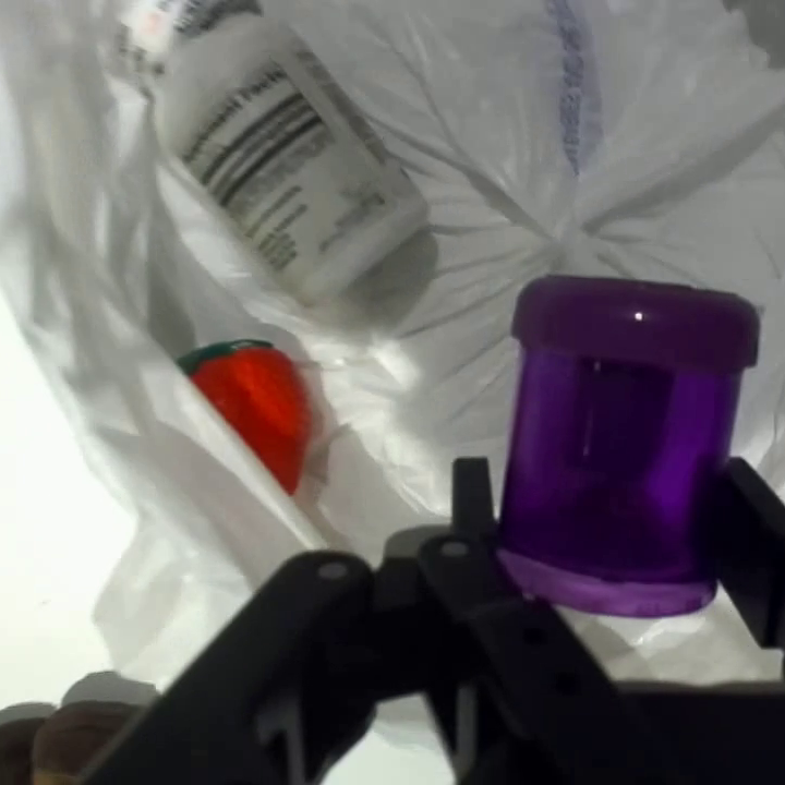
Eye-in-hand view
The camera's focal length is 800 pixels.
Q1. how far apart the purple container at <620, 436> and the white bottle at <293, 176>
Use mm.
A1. 108 mm

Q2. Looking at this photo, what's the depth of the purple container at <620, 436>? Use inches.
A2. 5.5 in

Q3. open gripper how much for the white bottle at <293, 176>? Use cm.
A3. 4.3 cm

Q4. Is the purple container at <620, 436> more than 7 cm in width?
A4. No

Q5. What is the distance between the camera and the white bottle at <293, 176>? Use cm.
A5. 19.7 cm

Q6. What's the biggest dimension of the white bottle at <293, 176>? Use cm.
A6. 6.9 cm

